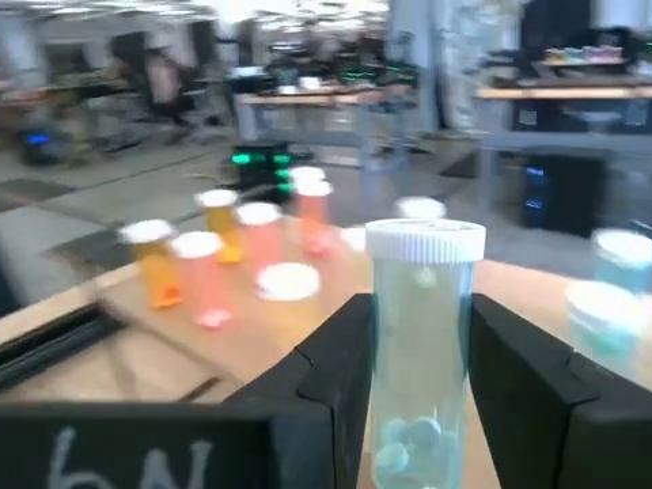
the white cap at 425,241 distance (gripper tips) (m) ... 0.025
